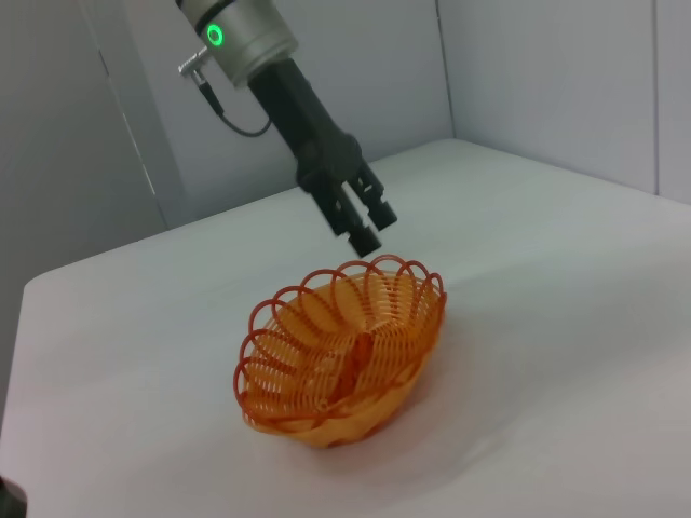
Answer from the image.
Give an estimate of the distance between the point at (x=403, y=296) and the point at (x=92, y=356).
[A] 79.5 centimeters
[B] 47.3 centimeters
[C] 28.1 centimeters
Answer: [C] 28.1 centimeters
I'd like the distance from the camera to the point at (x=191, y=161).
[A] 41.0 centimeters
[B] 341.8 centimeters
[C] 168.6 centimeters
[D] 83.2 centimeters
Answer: [D] 83.2 centimeters
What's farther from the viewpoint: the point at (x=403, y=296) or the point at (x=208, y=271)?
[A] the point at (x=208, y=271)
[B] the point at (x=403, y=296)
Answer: [A] the point at (x=208, y=271)
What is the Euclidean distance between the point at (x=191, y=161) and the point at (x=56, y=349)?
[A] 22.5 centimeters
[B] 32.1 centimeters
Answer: [B] 32.1 centimeters
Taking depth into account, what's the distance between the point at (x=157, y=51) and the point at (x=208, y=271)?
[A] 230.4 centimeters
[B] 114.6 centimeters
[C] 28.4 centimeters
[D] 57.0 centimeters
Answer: [C] 28.4 centimeters
